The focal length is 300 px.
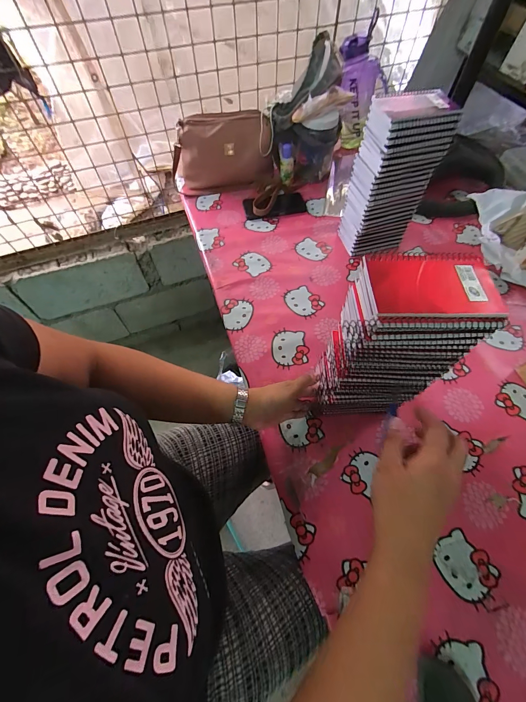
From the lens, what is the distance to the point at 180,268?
3.762 ft

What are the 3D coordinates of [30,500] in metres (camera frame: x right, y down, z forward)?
(-0.146, 0.094, 0.189)

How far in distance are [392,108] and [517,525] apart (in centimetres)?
69.5

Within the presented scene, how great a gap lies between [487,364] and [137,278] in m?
1.090

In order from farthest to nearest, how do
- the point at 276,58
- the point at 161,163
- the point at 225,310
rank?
the point at 161,163, the point at 276,58, the point at 225,310

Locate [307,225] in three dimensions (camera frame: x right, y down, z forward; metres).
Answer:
(0.116, -0.327, 0.784)

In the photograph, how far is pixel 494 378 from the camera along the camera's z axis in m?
0.565

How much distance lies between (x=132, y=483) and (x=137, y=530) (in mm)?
37

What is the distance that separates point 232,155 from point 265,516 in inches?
45.20

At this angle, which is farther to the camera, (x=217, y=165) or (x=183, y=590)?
(x=217, y=165)

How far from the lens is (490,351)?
1.948ft

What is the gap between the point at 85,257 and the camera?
1003 millimetres

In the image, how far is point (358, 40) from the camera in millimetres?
774

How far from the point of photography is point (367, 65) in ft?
2.676

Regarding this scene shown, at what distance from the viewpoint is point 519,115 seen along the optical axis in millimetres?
1215

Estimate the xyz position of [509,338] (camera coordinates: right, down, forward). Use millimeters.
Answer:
(497, -25, 605)

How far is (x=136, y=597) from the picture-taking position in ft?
0.673

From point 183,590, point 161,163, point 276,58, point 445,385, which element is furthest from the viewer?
point 161,163

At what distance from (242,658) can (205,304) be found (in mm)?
1190

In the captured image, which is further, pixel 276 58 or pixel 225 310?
pixel 276 58

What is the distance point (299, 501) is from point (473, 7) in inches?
53.53

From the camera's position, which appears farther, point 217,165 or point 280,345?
point 217,165

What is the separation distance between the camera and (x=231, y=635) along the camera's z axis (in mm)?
386
